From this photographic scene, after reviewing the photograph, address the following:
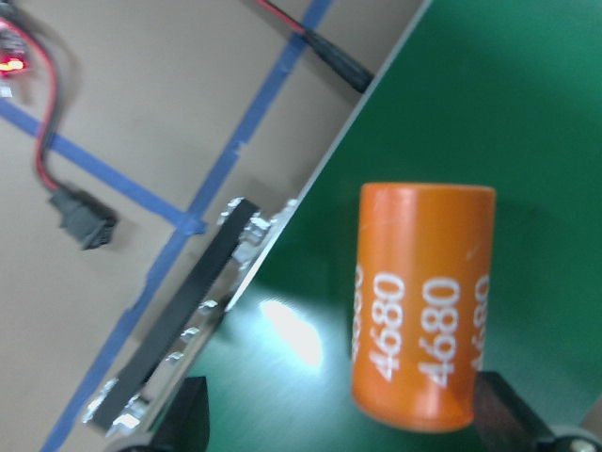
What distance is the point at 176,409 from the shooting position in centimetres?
12.3

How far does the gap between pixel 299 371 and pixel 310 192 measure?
75mm

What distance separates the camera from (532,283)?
0.176 metres

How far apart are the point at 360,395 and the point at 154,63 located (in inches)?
8.09

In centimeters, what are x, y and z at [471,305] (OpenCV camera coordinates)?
(5.7, 2.6, 14.7)

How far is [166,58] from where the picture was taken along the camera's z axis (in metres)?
0.246

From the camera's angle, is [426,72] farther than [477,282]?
Yes

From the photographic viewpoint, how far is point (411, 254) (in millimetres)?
146

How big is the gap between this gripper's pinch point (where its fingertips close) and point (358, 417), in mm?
34

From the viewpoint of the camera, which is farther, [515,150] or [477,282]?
[515,150]

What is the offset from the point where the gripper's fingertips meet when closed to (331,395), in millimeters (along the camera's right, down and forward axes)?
(-1, 13, 23)

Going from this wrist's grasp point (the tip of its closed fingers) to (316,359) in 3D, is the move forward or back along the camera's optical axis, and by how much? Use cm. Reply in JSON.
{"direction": "forward", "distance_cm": 2.2}

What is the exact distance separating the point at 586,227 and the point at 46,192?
275 mm

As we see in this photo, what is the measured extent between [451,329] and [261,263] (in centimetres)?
7.8

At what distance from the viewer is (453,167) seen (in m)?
0.173

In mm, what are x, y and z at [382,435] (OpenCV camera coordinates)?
(33, 87, 183)

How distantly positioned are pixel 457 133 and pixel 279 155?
107 mm

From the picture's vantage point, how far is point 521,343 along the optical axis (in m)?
0.177

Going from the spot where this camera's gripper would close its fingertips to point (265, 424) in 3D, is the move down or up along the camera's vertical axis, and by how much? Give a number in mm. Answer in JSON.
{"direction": "down", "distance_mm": 26}

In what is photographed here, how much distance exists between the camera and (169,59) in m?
0.246

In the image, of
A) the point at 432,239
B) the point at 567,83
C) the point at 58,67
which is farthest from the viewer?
the point at 58,67

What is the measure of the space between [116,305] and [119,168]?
0.266 ft

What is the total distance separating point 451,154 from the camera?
0.173m

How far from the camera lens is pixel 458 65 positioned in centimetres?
17.0

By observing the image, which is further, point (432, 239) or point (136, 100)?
point (136, 100)

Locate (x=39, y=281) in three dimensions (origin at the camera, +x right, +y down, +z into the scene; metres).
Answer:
(-0.156, 0.032, 0.258)

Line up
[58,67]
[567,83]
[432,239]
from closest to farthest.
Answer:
[432,239] → [567,83] → [58,67]
